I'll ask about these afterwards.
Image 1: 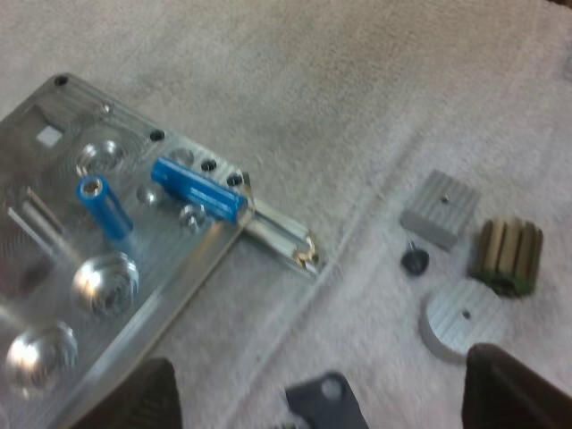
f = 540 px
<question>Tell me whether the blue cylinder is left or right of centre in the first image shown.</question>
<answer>Left.</answer>
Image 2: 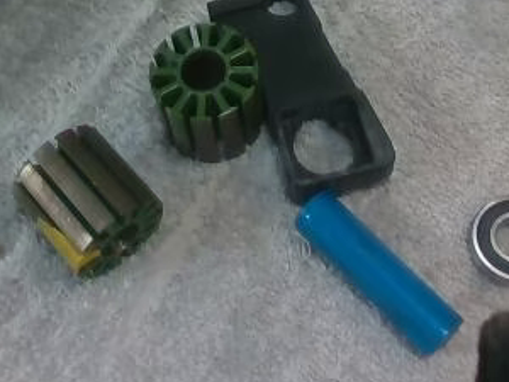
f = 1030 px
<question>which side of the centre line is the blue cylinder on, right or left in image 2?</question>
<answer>Right.</answer>
